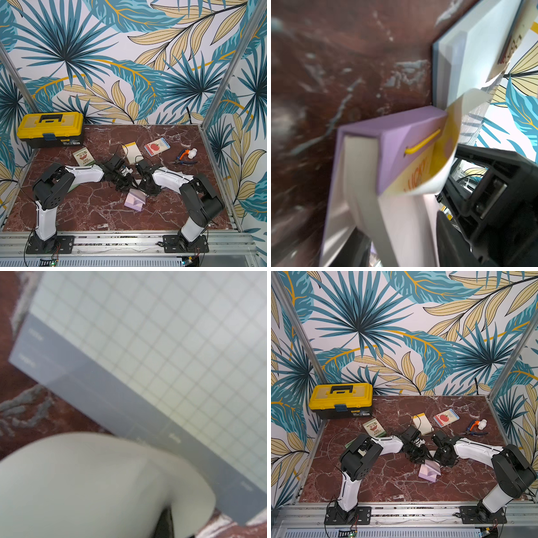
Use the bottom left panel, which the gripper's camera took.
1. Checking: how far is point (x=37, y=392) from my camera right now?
About 3.4 inches
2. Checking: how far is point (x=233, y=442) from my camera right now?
About 2.4 inches
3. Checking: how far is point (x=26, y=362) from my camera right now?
About 2.6 inches
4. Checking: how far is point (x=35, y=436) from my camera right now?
About 3.7 inches
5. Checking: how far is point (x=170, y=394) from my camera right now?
About 2.4 inches
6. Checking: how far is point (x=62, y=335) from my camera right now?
About 2.4 inches
